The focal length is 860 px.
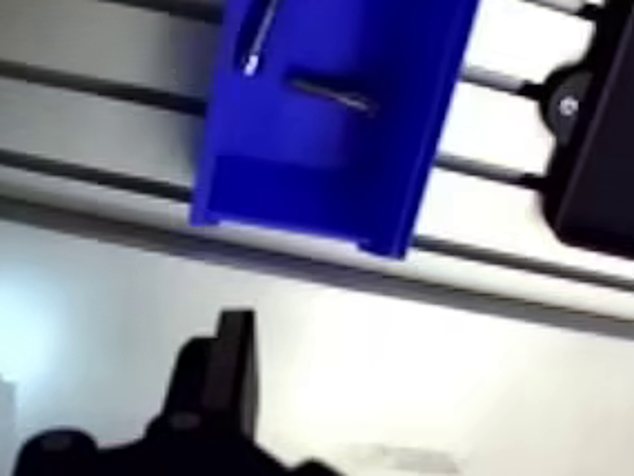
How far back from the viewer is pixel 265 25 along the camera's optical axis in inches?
15.87

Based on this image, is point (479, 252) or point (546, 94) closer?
point (546, 94)

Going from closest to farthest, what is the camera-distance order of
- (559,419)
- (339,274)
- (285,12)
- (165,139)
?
1. (285,12)
2. (165,139)
3. (339,274)
4. (559,419)

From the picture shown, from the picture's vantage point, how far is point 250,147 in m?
0.443

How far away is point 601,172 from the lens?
456mm

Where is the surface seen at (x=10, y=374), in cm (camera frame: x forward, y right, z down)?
(49.4, -18.7, 8.4)

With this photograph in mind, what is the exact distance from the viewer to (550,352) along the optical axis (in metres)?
0.505

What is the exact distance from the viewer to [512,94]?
440 mm

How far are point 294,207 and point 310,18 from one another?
95 mm

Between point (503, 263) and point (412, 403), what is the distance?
0.103 metres

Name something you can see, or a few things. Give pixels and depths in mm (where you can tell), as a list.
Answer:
- blue bin [381,5]: 411 mm
- crosswise bolt [330,96]: 423 mm
- slanted bolt [252,63]
- black tray [621,190]: 462 mm

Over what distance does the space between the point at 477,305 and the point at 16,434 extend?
0.300 meters

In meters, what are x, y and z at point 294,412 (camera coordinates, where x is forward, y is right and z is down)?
(0.514, -0.013, 0.106)

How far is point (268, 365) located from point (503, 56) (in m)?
0.221

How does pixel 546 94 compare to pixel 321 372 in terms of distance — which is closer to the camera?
pixel 546 94

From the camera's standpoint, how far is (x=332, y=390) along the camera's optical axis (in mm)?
508

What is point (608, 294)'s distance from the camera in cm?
50.0

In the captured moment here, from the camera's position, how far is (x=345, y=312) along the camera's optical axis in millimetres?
482
